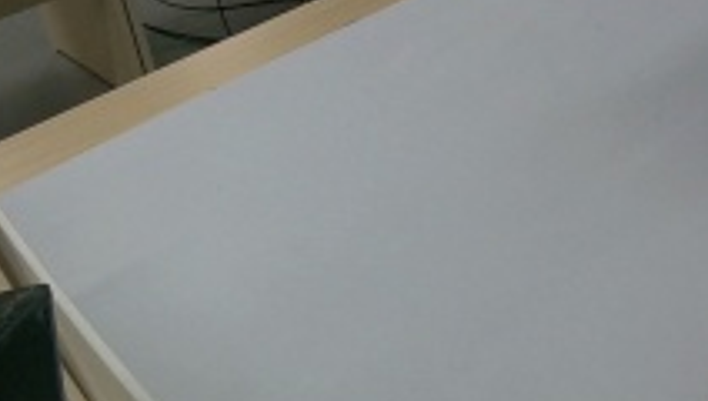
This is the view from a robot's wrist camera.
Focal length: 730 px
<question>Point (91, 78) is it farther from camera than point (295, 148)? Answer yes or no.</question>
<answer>yes</answer>
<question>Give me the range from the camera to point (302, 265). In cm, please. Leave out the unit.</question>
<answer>32.4</answer>
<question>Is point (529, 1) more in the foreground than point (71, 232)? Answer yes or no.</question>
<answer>no</answer>
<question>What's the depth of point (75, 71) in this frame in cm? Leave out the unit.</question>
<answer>208.4</answer>
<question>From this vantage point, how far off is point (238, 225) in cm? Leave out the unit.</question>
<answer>35.2</answer>
